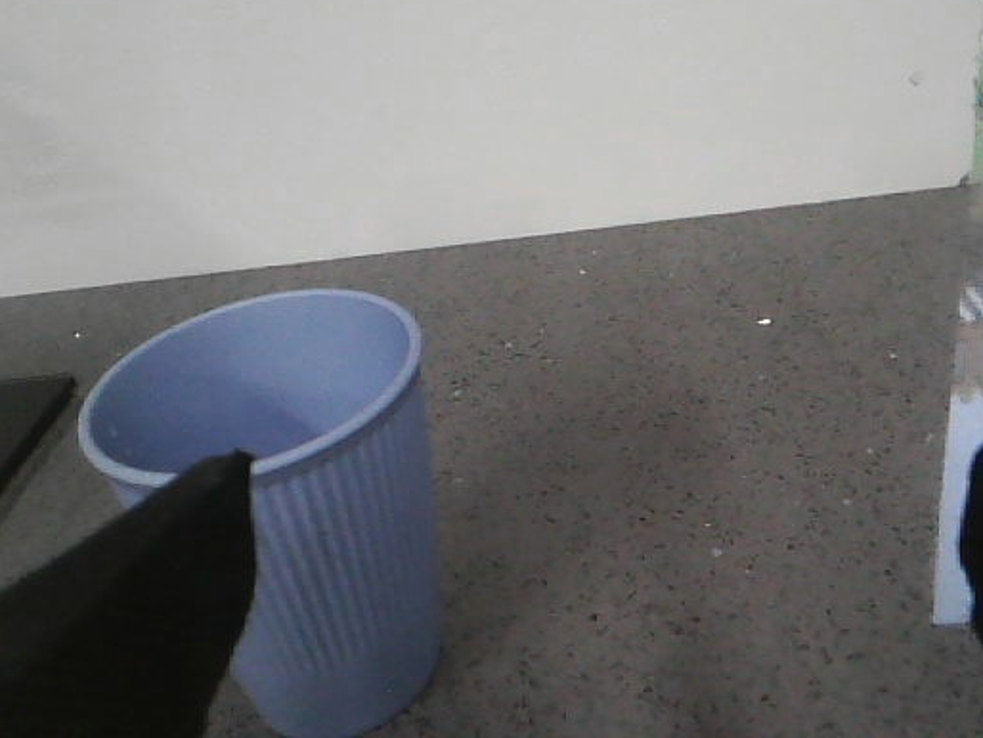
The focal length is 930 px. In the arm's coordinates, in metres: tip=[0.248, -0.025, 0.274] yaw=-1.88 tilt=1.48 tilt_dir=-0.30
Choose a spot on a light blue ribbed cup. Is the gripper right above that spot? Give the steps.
Light blue ribbed cup: at (299, 379)
Going straight down, the gripper lands: below the picture
Offset right in the picture ≈ -0.102 m
Offset up in the picture ≈ 0.147 m
Picture right, in the arm's axes = (cos(yaw), sin(yaw)) = (cos(-1.88), sin(-1.88)) = (-0.304, -0.953)
Picture up, in the arm's axes = (-sin(yaw), cos(yaw)) = (0.953, -0.304)
Move = offset right × picture right + offset up × picture up = -0.102 × (-0.304, -0.953) + 0.147 × (0.953, -0.304) = (0.171, 0.053) m
New position = tip + move = (0.248, -0.025) + (0.171, 0.053) = (0.419, 0.028) m
Distance to move = √(0.171² + 0.053²) = 0.179 m
Lined up (within 0.02 m)? 0.179 ≥ 0.02, so no
